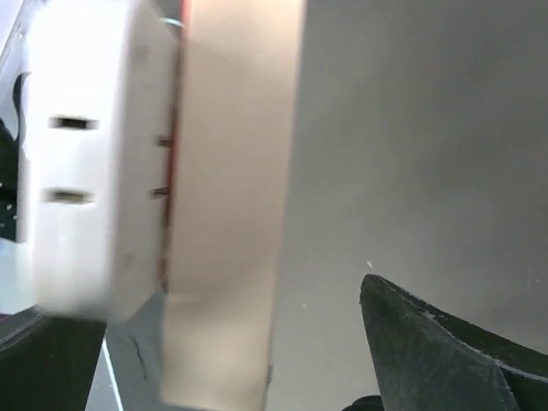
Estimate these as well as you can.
<question>In this picture, how far from the camera is point (x=193, y=256)? Tell me briefly.</question>
<answer>The camera sees point (x=193, y=256) at a depth of 10.6 centimetres.</answer>
<question>Could you tell me how far apart point (x=481, y=269) and point (x=193, y=256) really are? Tell me briefly.</question>
<answer>In the real scene, point (x=481, y=269) and point (x=193, y=256) are separated by 14.2 centimetres, point to point.</answer>
<question>What's the depth to point (x=277, y=218)? Tell me briefly.</question>
<answer>Point (x=277, y=218) appears at a camera distance of 10.5 centimetres.</answer>
<question>Work out how far point (x=403, y=47) is from the camera's viewpoint. Tell me briefly.</question>
<answer>Point (x=403, y=47) has a depth from the camera of 21.6 centimetres.</answer>
<question>From where the camera sits, does point (x=259, y=132) lie nearer than point (x=481, y=269)?</question>
<answer>Yes</answer>
<question>At what distance from the camera does point (x=193, y=356) appear? Tell me briefly.</question>
<answer>The distance between the lens and point (x=193, y=356) is 11.0 centimetres.</answer>
<question>What distance is point (x=475, y=285) from the camera at? Tell me briefly.</question>
<answer>The camera sees point (x=475, y=285) at a depth of 19.5 centimetres.</answer>
<question>What's the distance between point (x=475, y=285) and point (x=259, y=132)? Tell me briefly.</question>
<answer>Point (x=475, y=285) and point (x=259, y=132) are 14.2 centimetres apart.</answer>
